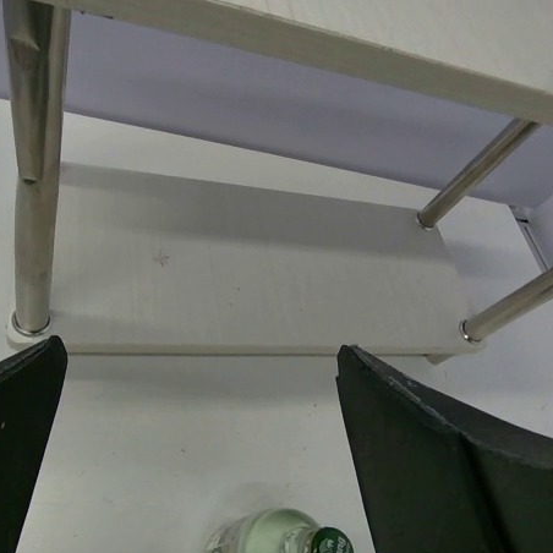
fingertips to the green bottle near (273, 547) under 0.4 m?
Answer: yes
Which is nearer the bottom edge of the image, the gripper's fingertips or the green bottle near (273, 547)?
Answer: the green bottle near (273, 547)
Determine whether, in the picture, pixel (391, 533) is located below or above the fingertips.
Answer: below
